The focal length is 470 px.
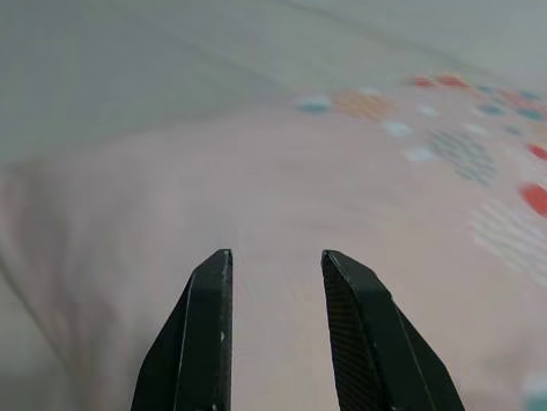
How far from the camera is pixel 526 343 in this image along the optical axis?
288 millimetres

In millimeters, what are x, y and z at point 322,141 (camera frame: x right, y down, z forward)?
(37, -50, 370)

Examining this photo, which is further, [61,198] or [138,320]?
[61,198]

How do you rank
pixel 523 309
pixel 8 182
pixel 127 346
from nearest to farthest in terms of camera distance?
pixel 127 346 < pixel 523 309 < pixel 8 182

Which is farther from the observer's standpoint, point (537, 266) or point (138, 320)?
point (537, 266)

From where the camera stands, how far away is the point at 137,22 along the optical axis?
803mm

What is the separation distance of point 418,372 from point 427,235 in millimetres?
251

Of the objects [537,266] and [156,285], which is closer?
[156,285]

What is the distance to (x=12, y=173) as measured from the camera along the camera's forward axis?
0.388 metres

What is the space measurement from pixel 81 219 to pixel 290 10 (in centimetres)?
71.9

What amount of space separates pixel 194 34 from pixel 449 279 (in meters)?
0.658

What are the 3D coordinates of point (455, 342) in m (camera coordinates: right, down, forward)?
(0.102, 0.077, 0.273)

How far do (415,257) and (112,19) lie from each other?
715 mm

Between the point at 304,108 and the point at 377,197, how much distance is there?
0.414 feet

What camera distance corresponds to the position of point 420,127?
398mm

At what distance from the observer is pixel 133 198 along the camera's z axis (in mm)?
317

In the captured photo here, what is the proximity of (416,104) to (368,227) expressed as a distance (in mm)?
176

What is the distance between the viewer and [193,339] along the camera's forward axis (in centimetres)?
7.8

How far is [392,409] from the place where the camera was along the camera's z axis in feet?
0.229

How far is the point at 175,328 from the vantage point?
0.082m

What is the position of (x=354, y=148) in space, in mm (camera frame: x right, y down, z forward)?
(62, -44, 367)

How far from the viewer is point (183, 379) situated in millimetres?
71

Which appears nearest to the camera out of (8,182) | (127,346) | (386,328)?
(386,328)
